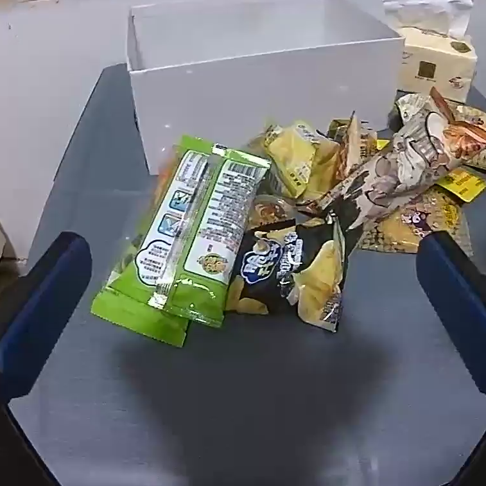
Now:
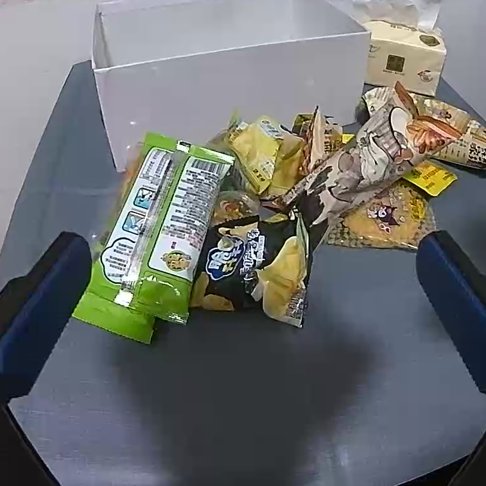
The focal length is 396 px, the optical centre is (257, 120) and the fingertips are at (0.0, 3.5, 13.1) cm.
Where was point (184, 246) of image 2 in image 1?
[220, 249]
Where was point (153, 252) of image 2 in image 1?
[188, 255]
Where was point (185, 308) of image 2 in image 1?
[220, 311]
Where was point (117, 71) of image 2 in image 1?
[151, 74]
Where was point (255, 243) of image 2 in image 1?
[292, 247]
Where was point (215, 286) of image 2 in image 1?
[250, 289]
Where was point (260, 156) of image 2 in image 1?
[297, 161]
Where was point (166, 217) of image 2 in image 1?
[202, 220]
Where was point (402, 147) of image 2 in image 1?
[438, 152]
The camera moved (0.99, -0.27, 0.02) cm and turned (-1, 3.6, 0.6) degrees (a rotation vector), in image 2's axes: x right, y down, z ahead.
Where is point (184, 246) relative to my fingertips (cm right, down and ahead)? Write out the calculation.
In image 1: (220, 249)
Lens distortion: too large to triangulate
Depth ≈ 26.5 cm
Right of the camera ≈ -5.1 cm
Down from the camera ≈ 8.9 cm
From the fingertips = (right, down, depth) − fingertips = (-5.1, 8.9, 26.5) − (0.0, 3.5, 13.1) = (-5.1, 5.4, 13.4) cm
Between the fingers? no
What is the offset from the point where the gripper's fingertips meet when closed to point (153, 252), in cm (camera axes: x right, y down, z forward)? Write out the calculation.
In image 1: (188, 255)
Lens distortion: too large to triangulate
Depth ≈ 25.7 cm
Right of the camera ≈ -7.2 cm
Down from the camera ≈ 9.2 cm
From the fingertips = (right, down, depth) − fingertips = (-7.2, 9.2, 25.7) − (0.0, 3.5, 13.1) = (-7.2, 5.7, 12.6) cm
Between the fingers? no
